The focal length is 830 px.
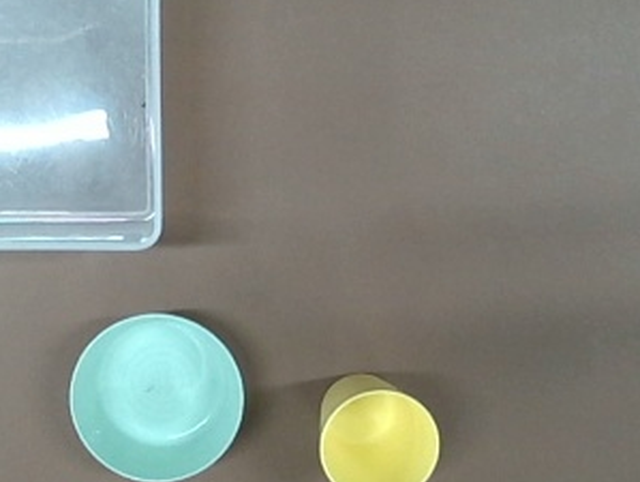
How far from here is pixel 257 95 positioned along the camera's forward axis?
23.25 inches

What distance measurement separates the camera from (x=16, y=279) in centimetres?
58.3

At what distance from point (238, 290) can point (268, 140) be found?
0.362ft

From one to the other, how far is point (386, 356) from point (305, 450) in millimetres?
93

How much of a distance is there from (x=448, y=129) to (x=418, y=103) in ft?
0.094

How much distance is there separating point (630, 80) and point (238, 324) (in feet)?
1.093

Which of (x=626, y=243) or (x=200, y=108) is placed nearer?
(x=200, y=108)

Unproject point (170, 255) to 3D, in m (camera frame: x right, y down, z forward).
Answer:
(-0.109, 0.011, 0.595)

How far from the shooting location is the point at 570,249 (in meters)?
0.627

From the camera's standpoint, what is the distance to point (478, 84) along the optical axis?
1.994 ft

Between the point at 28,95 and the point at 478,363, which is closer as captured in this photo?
the point at 28,95

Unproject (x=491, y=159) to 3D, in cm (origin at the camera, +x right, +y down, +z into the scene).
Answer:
(12.2, -5.9, 61.4)

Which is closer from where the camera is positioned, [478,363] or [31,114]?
[31,114]

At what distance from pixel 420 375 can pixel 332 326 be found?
7.6 centimetres

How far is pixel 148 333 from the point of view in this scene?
59.7 cm

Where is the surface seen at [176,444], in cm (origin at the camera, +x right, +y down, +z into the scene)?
(-10.6, 15.0, 60.2)

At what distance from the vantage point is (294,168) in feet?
1.964

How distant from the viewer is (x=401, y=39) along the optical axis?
599 mm

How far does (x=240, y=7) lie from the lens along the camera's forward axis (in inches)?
22.97

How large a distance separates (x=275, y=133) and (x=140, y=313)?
0.163 metres

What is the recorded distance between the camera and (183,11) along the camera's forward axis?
579 mm
